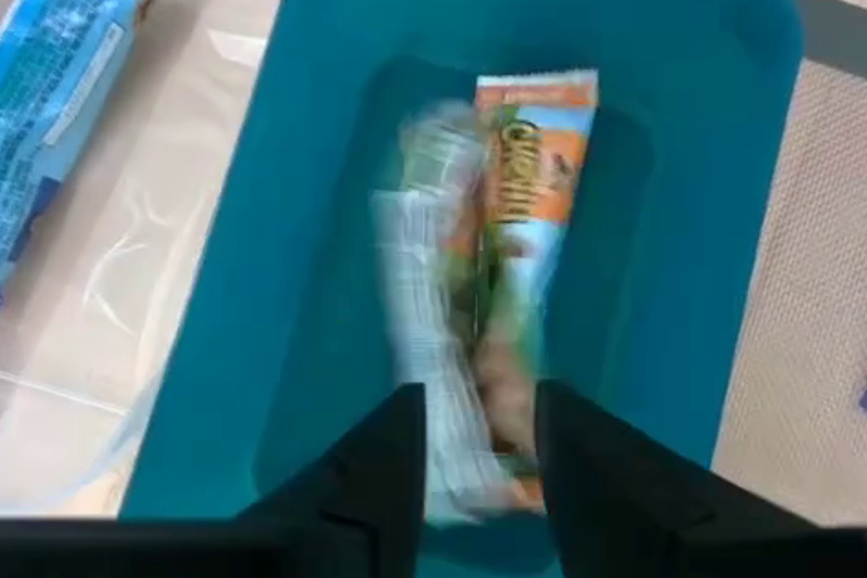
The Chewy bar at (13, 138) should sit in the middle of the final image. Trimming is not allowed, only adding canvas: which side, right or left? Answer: left
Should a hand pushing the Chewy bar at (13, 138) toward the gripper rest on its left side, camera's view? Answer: yes
